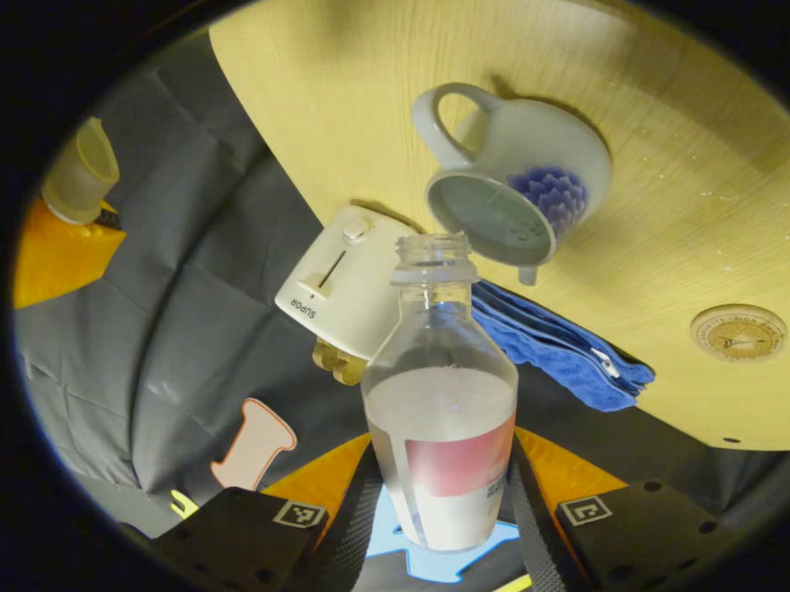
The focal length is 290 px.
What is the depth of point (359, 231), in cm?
29.7
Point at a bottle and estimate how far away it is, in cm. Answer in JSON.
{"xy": [438, 385], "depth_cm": 8.9}
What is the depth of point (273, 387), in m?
0.45
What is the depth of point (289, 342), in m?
0.47
